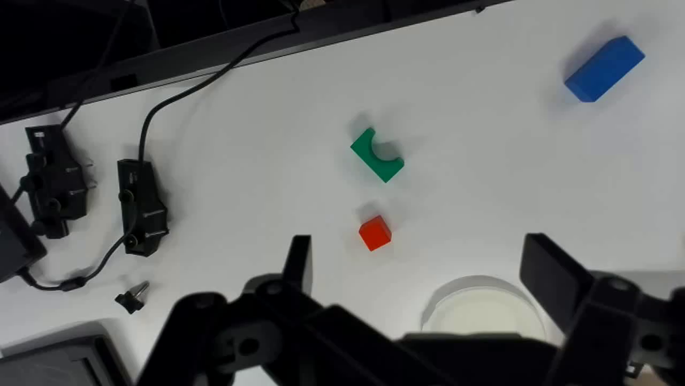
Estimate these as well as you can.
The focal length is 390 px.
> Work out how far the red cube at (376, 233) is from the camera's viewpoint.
It's 47.4 centimetres away.
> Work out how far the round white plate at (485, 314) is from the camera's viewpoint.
It's 49.9 centimetres away.
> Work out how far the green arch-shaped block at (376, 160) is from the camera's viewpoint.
It's 45.6 centimetres away.
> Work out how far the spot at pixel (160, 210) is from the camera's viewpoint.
It's 51.6 centimetres away.
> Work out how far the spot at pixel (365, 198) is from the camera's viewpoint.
It's 49.1 centimetres away.
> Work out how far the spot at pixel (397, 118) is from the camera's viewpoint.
It's 45.9 centimetres away.
